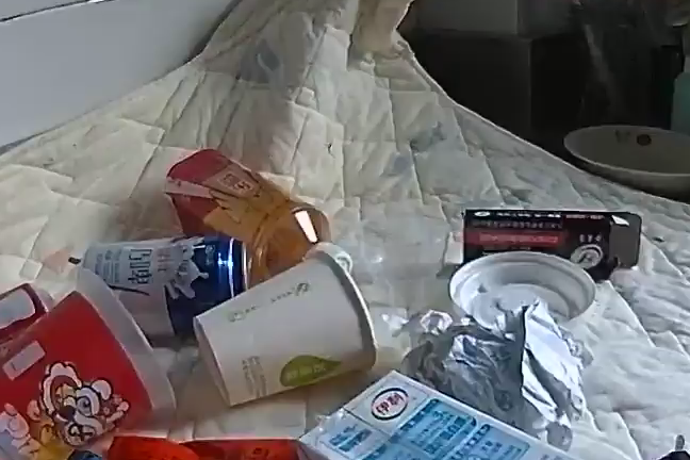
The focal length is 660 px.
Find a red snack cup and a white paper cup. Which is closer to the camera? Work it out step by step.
Red snack cup: at (82, 375), depth ≈ 29.1 cm
White paper cup: at (300, 327), depth ≈ 34.0 cm
Depths: 29.1 < 34.0
Closer: red snack cup
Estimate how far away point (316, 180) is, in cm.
60.7
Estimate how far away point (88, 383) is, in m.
0.292
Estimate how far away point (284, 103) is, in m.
0.573
